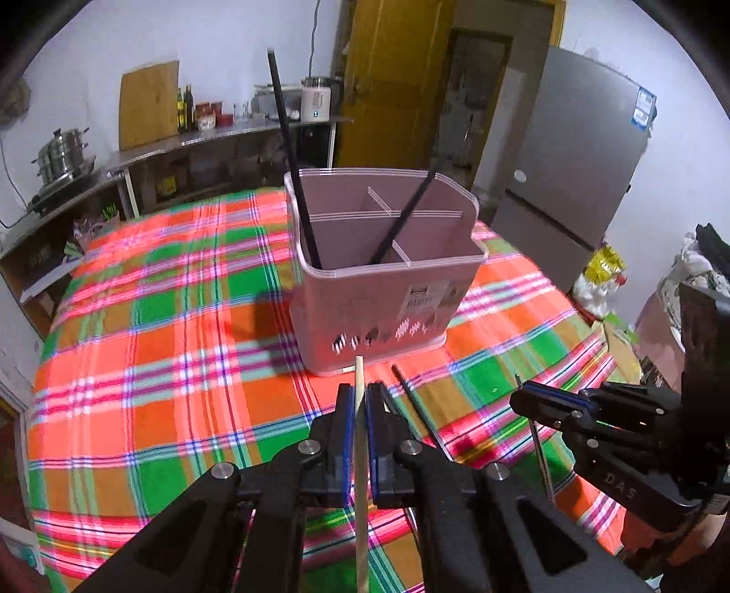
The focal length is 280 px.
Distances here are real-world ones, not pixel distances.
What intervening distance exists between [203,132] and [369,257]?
1.279m

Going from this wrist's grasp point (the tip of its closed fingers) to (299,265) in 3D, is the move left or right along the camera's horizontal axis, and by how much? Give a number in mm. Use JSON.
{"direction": "left", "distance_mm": 39}

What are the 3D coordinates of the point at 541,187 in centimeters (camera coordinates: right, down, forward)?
(74.8, -54.6, 89.5)

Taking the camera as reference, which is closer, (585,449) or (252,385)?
(585,449)

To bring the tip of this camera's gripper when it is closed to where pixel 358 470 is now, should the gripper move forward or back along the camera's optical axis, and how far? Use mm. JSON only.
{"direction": "back", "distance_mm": 23}

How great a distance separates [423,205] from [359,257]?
9.2cm

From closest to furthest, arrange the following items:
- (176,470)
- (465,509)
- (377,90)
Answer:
(465,509), (176,470), (377,90)

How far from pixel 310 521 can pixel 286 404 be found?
0.095 metres

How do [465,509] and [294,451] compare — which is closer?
[465,509]

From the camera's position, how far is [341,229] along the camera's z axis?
19.2cm

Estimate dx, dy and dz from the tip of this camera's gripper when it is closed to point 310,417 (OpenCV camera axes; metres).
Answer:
(-0.040, 0.043, 0.079)

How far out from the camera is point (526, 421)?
225 mm

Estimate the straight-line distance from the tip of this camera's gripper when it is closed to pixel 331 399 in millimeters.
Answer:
101

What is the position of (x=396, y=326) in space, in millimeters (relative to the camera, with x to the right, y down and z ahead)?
(29, 6, 231)

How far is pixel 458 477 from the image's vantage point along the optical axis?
6.8 centimetres

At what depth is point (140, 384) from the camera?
0.190m

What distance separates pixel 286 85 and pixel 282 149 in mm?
408

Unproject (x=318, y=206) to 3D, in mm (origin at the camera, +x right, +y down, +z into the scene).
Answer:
(-36, -93, 217)

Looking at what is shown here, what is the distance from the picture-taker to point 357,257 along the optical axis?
8.40 inches

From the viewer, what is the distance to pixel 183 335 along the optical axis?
0.764 feet

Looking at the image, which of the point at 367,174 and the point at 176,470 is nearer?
the point at 176,470

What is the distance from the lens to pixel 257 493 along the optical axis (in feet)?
0.209

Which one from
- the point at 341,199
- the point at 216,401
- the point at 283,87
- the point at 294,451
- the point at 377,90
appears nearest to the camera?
the point at 294,451

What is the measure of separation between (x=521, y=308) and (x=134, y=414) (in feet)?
1.467

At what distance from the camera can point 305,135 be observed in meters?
1.396

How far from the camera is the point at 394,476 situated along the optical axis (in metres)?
0.072

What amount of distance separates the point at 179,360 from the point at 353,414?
0.652 feet
